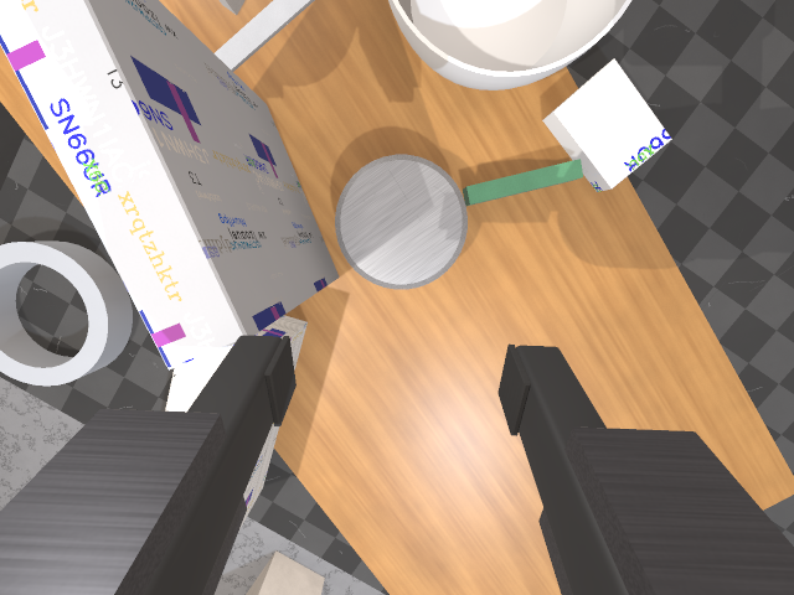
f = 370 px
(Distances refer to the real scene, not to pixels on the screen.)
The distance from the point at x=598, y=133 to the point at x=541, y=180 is 4.4 centimetres.
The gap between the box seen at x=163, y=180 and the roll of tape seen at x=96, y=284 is 12.6 centimetres.
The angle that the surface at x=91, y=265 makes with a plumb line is 1 degree.
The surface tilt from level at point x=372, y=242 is 0 degrees.
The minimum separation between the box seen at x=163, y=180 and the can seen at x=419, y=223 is 1.4 centimetres.
